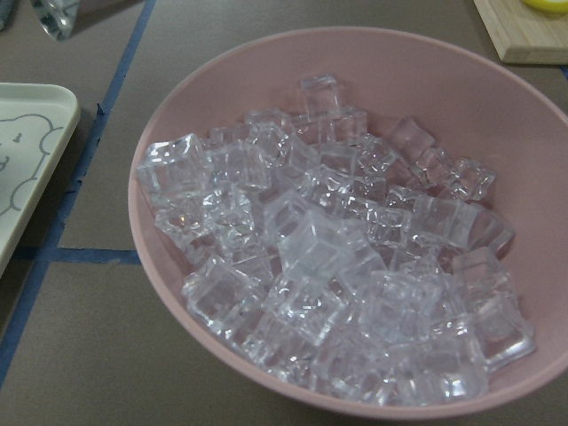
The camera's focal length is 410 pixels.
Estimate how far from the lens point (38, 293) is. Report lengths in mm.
Point (38, 293) sits about 244 millimeters away.

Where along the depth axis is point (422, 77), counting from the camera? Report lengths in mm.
239 millimeters from the camera.

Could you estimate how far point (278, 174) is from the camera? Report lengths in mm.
It's 216 millimeters away.

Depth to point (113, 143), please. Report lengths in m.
It's roughly 0.313 meters from the lens.

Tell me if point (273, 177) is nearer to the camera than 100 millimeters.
no

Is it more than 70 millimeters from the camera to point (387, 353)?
yes

